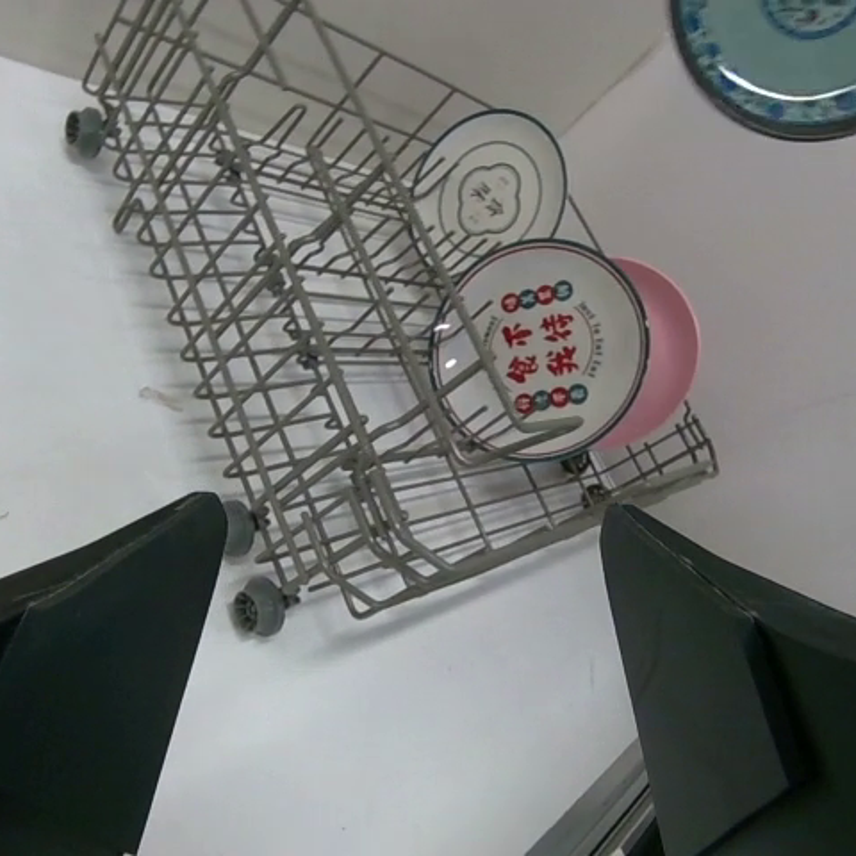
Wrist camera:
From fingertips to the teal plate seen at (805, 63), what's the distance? approx. 33.2 centimeters
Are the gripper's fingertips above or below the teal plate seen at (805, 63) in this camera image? below
